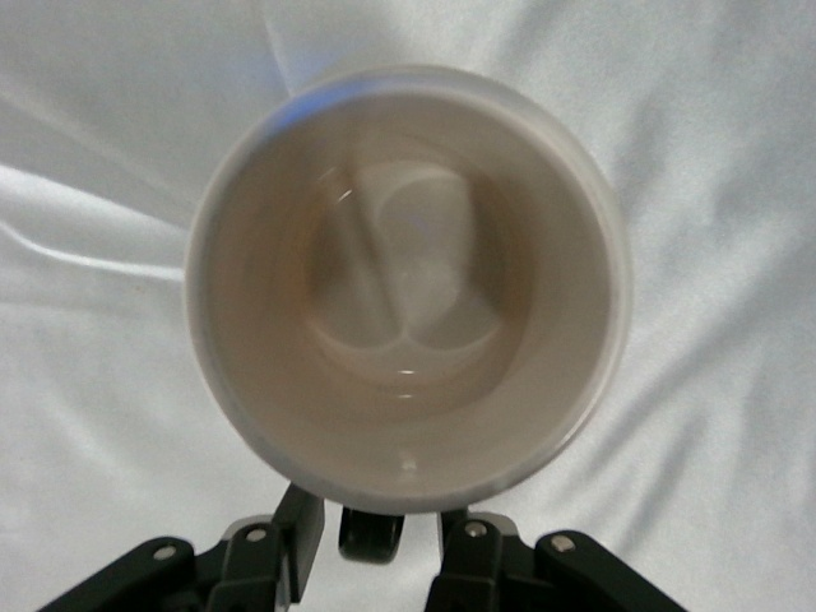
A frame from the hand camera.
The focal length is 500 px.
Query: Work out how the tool tip must move in its own frame to touch the cloth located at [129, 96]. Measure in millimetres.
Result: 88 mm left / 132 mm up / 24 mm forward.
Query: Is the white mug leftwards compared to the claw? (yes/no)
Result: No.
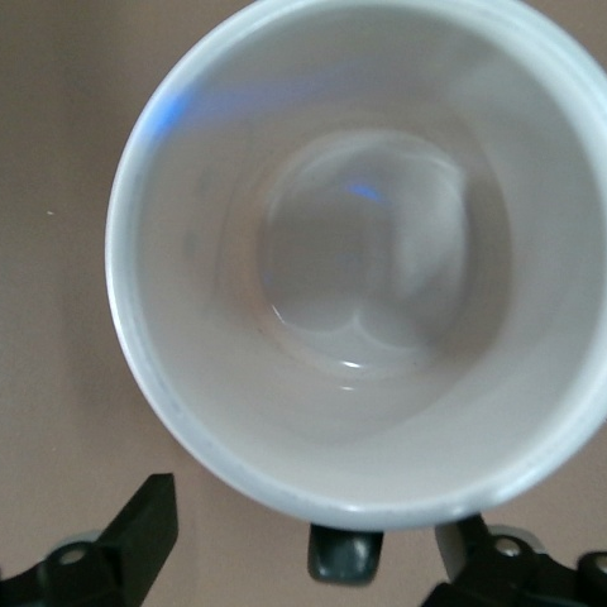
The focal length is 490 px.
Query: Work out how the tool tip must move in its own frame to touch the white mug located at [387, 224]. Measure in millimetres.
Result: 27 mm right / 86 mm up / 7 mm forward.
Query: Is the small dark handle located at [342, 557] leftwards compared to the claw? (yes/no)
Result: No.
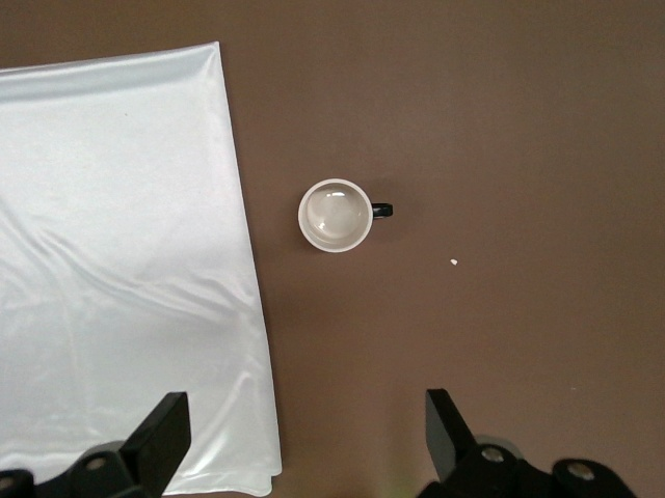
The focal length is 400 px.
Query: Work out how the tool tip must move in its own frame to touch the small dark handle. Measure in millimetres.
Result: 81 mm right / 70 mm up / 415 mm forward.
Query: Is the mug leftwards compared to the claw? (yes/no)
Result: No.
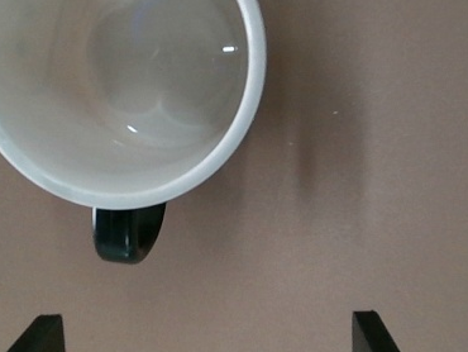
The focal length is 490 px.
Query: Work out how the tool tip must move in its own frame to touch the mug. Measure in millimetres.
Result: 49 mm left / 91 mm up / 79 mm forward.
Query: Is the small dark handle leftwards compared to the claw? (yes/no)
Result: Yes.
